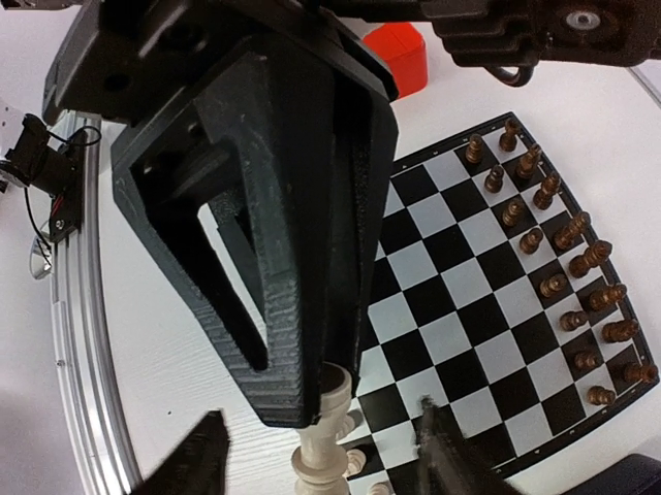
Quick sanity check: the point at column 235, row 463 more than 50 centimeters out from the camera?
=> No.
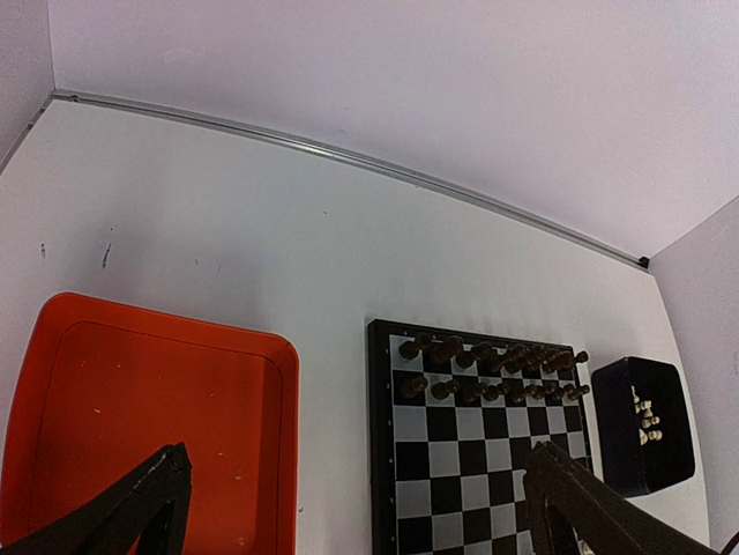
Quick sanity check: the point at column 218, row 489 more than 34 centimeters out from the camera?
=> No.
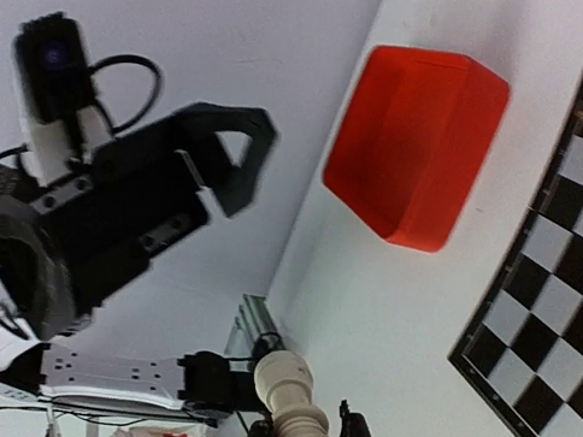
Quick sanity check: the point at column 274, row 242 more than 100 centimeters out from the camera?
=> No.
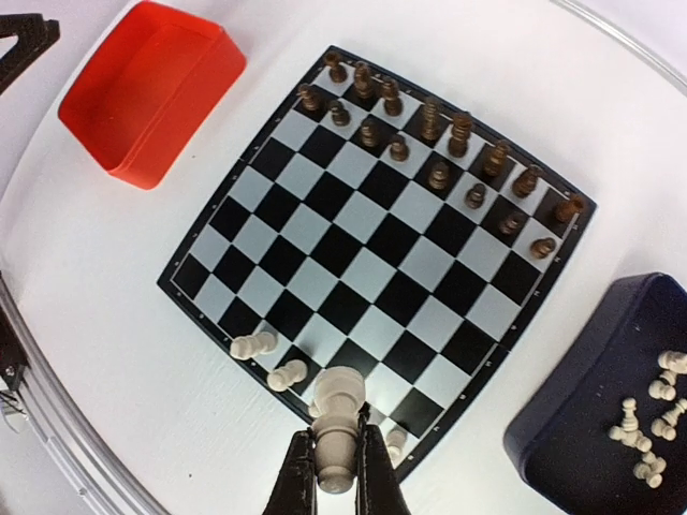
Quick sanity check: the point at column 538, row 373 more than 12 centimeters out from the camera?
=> Yes.
